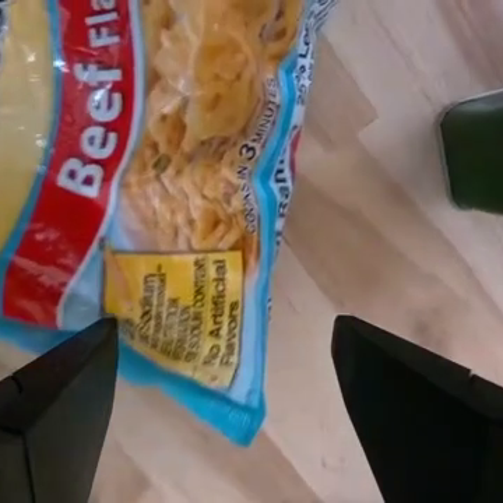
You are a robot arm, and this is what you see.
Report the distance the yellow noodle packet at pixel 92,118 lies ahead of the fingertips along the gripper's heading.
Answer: Around 0.8cm forward.
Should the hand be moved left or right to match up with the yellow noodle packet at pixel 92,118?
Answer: Confirmed: left.
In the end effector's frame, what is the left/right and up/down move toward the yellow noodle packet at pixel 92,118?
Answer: Move 3.1cm left and 5.0cm up.
